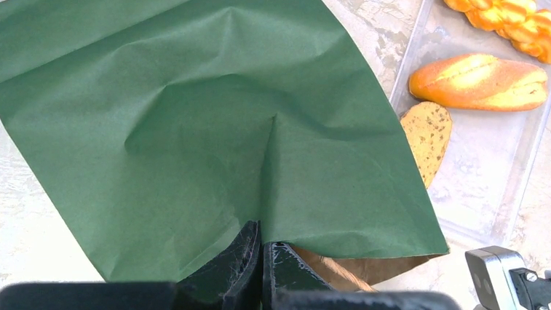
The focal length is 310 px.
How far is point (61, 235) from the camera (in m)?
0.306
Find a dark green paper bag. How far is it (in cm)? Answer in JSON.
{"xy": [197, 116], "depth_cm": 20.8}
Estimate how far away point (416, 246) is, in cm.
12.0
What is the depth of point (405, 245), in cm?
11.9
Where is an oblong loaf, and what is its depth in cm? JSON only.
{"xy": [474, 81], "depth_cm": 36.4}
